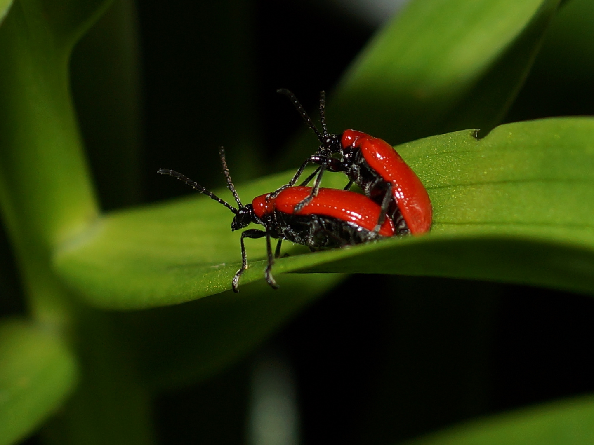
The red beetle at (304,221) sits 4.2cm from the camera.
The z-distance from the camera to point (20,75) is 3.7cm.
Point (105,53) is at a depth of 4.4cm.
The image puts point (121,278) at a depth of 3.7cm.
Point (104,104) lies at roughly 4.6cm from the camera.
